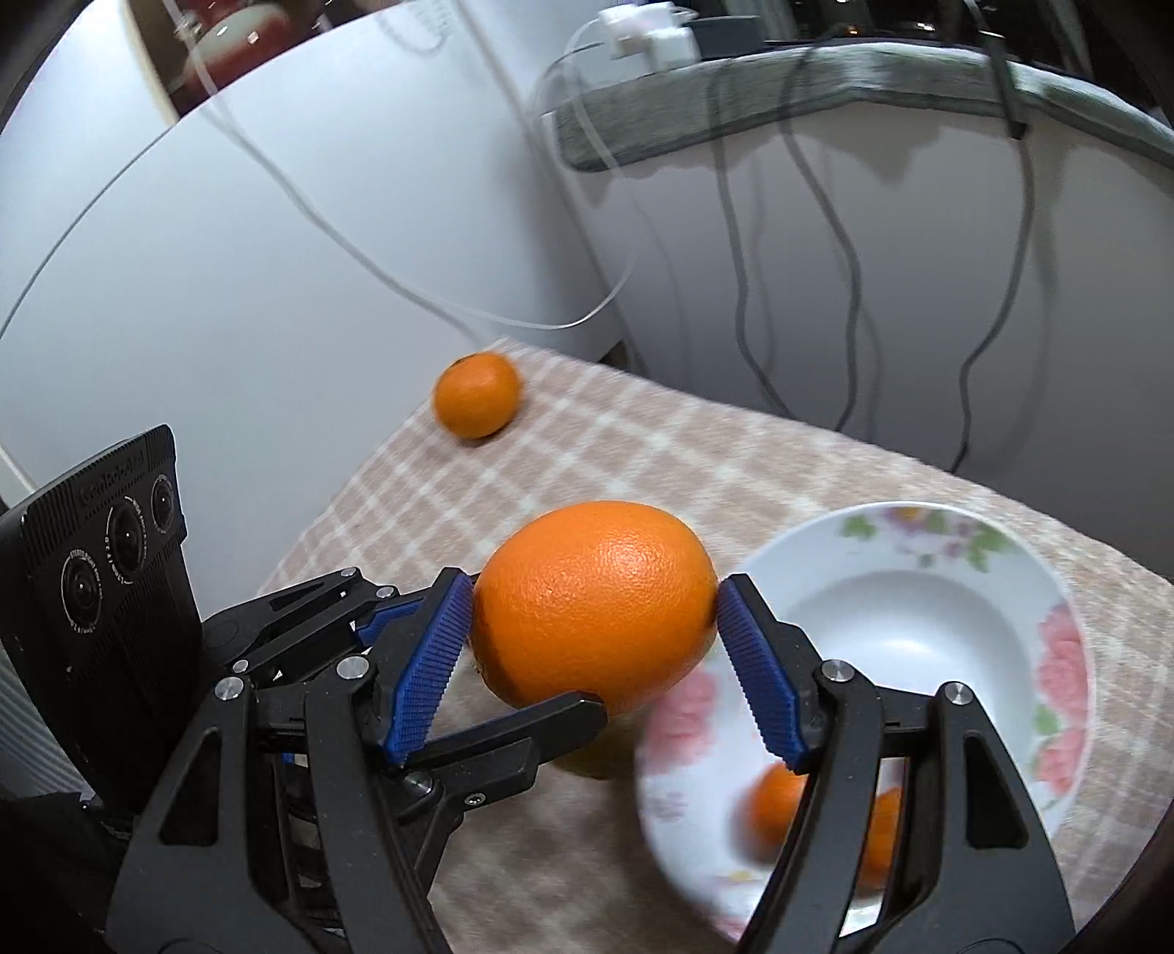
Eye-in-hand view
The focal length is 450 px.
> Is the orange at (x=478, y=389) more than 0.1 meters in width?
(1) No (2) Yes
(1) No
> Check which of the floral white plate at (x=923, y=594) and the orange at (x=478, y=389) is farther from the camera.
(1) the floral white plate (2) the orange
(2) the orange
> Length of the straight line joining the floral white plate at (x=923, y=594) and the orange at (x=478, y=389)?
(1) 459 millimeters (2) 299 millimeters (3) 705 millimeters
(2) 299 millimeters
